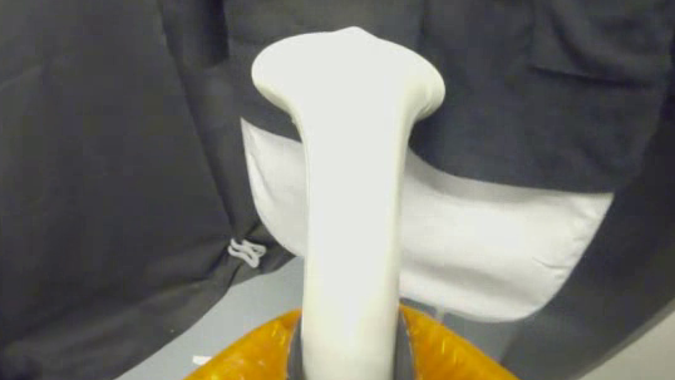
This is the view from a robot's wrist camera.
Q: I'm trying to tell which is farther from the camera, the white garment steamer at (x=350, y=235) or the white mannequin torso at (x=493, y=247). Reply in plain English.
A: Out of the white garment steamer at (x=350, y=235) and the white mannequin torso at (x=493, y=247), the one further from the camera is the white mannequin torso.
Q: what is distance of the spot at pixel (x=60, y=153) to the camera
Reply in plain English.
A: The distance between the camera and the spot at pixel (x=60, y=153) comes out to 30.7 inches.
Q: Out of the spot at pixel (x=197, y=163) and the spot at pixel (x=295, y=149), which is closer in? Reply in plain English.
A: When the spot at pixel (x=197, y=163) and the spot at pixel (x=295, y=149) are compared by distance to the camera, the closer is the spot at pixel (x=295, y=149).
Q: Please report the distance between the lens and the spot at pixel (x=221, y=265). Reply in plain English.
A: Relative to the camera, the spot at pixel (x=221, y=265) sits at a depth of 58.8 inches.
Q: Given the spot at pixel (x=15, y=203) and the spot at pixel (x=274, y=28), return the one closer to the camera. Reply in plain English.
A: Between the spot at pixel (x=15, y=203) and the spot at pixel (x=274, y=28), the one closer to the camera is the spot at pixel (x=274, y=28).
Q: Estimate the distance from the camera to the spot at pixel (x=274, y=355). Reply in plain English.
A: From where the picture was taken, the spot at pixel (x=274, y=355) is about 4.3 inches away.
